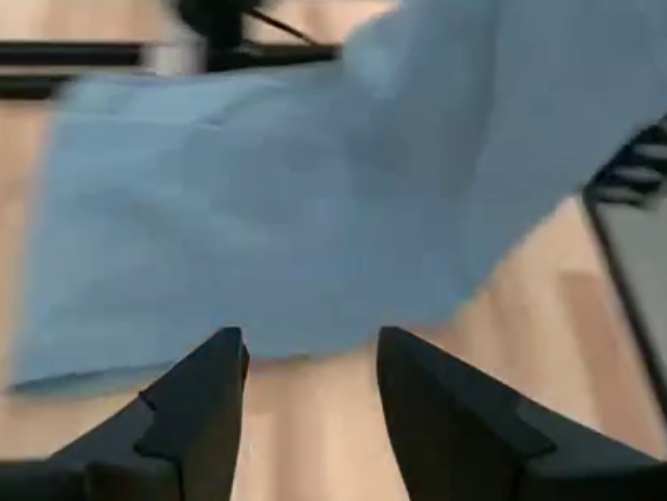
Operator: So how far away from us is the surface at <283, 400> in this picture? No need to be exact.
Robot: 440 millimeters
Operator: Straight-line distance, the surface at <283, 400> to the surface at <469, 470>? No need to be exact.
Robot: 385 millimeters
Operator: camera to the surface at <340, 340> distance pls
No need to be exact.
Robot: 459 millimeters
Operator: Would you say the surface at <622, 340> sits under 700 millimeters away from the camera? Return a boolean.
Robot: True
Operator: Is the surface at <469, 470> in front of the surface at <468, 342>, as seen from the camera? Return a boolean.
Robot: True
Operator: The surface at <340, 340> from the surface at <313, 288>, distance? No need to be exact.
Robot: 49 millimeters
Operator: Estimate depth: the surface at <313, 288>. No need to be exact.
Robot: 467 millimeters
